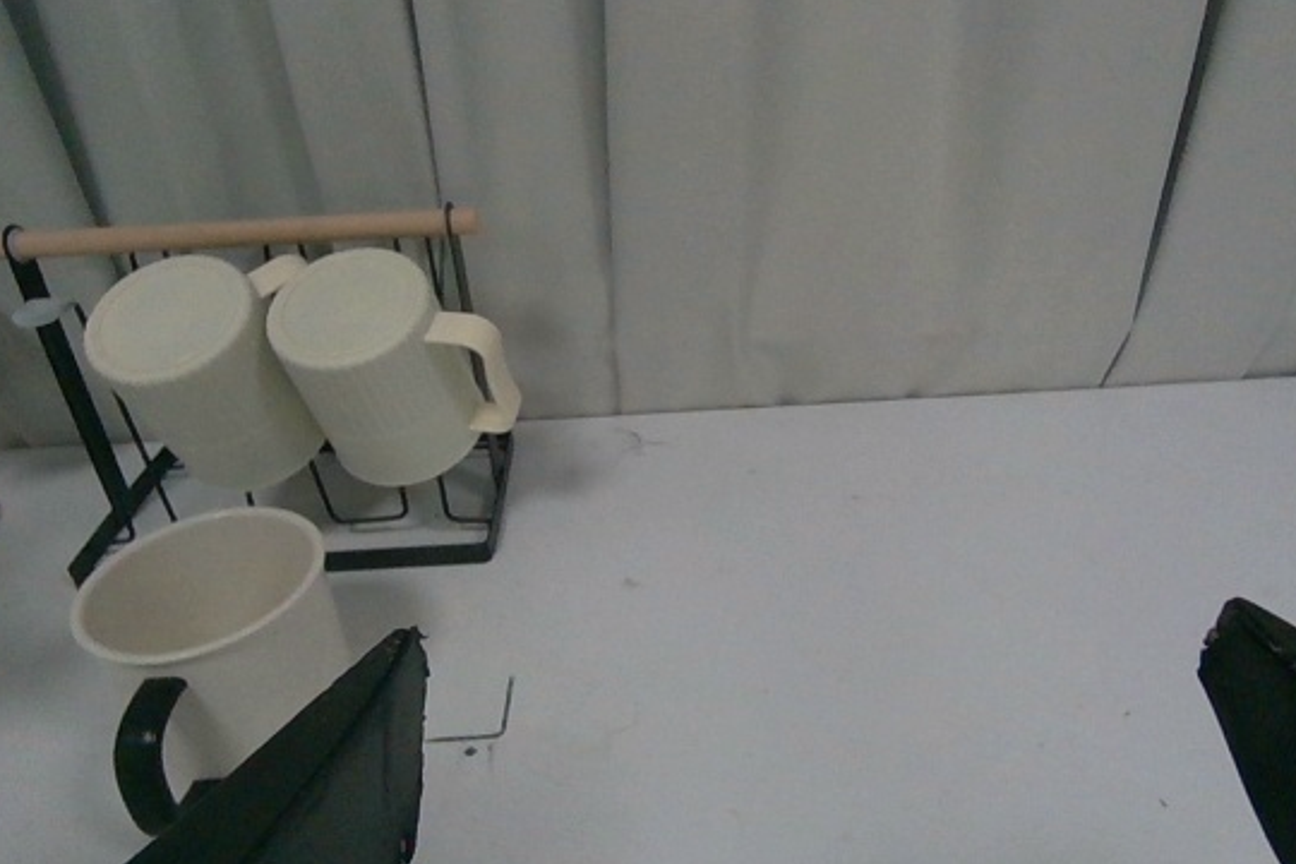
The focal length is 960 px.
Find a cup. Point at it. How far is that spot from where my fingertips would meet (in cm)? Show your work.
Where the fingertips would meet: at (775, 634), depth ≈ 10.0 cm
Cup: at (375, 358), depth ≈ 41.4 cm
Forward = object depth - fingertip depth = 41.4 - 10.0 = 31.4 cm
Right of the fingertips ≈ -14.9 cm
Down from the fingertips ≈ -4.9 cm
Total distance = √(forward² + right² + down²) = √(31.4² + (-14.9)² + (-4.9)²) = 35.1 cm
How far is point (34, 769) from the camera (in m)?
0.411
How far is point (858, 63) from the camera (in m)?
0.509
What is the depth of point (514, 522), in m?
0.556
